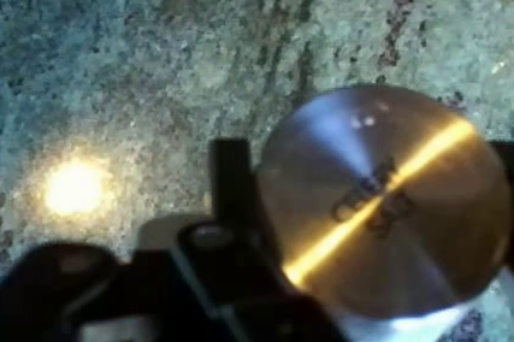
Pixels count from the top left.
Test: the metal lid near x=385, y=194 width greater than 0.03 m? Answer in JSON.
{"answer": true}
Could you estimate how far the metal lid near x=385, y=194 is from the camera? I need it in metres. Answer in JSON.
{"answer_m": 0.144}
